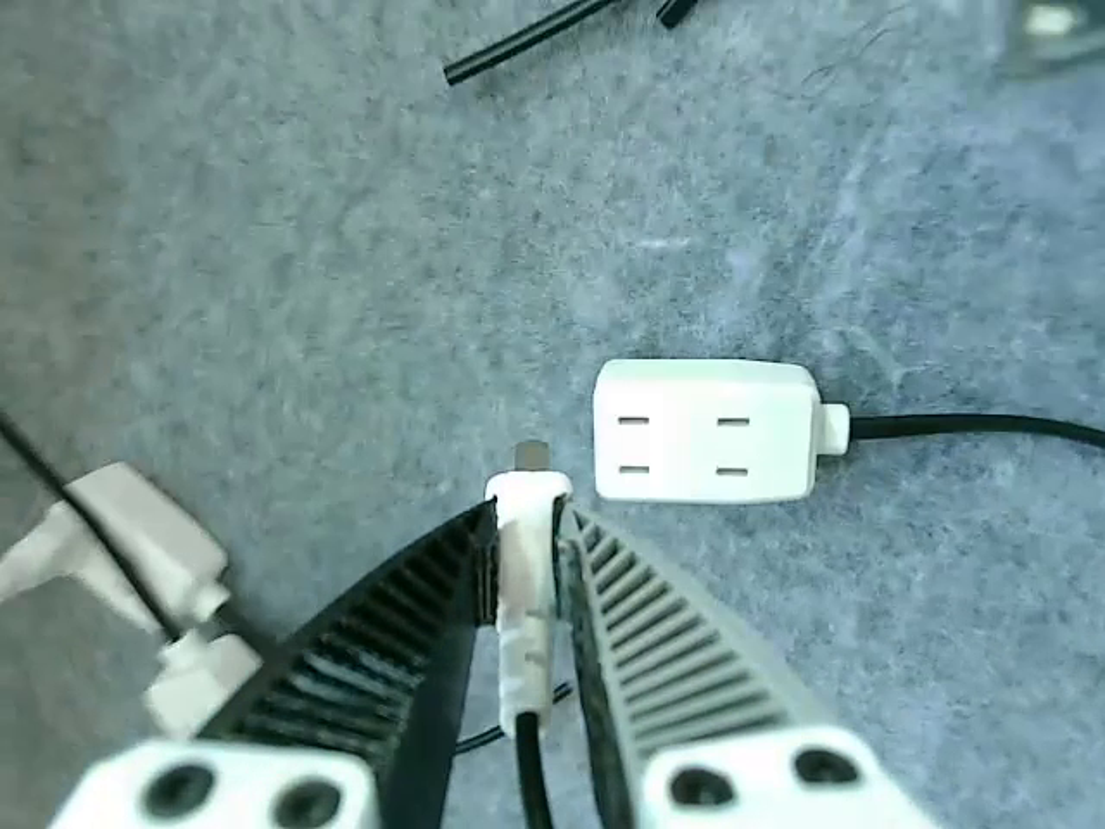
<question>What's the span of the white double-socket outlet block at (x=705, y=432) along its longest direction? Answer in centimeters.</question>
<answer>5.7 centimeters</answer>
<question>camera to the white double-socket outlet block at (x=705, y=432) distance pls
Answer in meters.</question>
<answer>0.174 meters</answer>
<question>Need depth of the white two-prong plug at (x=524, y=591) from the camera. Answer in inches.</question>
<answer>5.2 inches</answer>
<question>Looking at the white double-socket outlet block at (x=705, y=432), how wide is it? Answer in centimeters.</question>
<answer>3.4 centimeters</answer>
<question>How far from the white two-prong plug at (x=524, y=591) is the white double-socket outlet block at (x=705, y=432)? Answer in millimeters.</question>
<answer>63 millimeters</answer>
